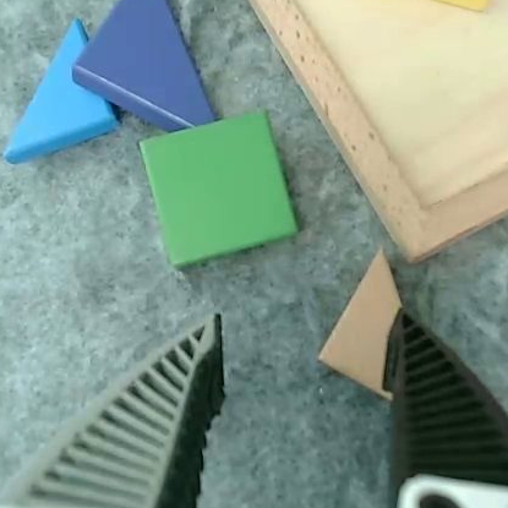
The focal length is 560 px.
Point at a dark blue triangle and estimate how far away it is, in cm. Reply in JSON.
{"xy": [137, 65], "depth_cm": 14.5}
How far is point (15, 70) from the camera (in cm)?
15.6
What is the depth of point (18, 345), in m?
0.142
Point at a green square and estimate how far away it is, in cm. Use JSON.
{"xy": [216, 175], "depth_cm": 13.1}
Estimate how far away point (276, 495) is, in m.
0.136
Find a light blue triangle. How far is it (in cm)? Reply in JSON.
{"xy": [66, 115], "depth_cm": 14.7}
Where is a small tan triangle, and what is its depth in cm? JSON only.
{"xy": [354, 348], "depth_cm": 12.8}
